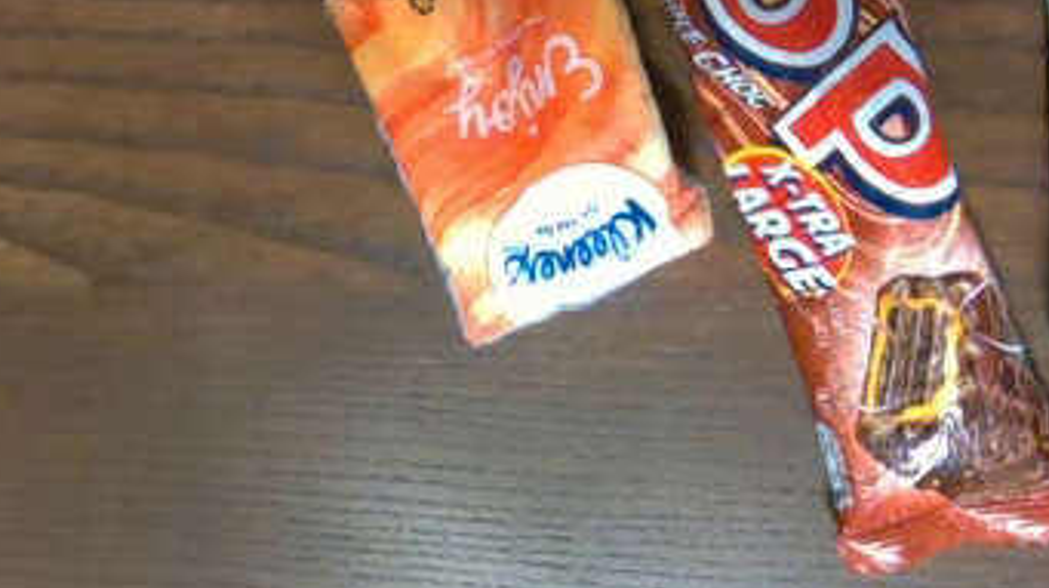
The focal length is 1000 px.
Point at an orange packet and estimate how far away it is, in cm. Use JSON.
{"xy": [487, 32], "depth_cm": 18.3}
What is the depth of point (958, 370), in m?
0.188
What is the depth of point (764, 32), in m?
0.183
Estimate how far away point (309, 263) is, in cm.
22.4
